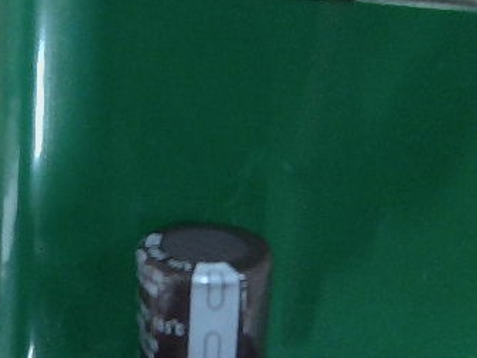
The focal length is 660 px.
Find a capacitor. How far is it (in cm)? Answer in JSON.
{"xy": [202, 274], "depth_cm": 13.2}
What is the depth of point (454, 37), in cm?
15.6
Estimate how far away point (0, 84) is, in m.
0.150
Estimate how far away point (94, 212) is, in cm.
15.7
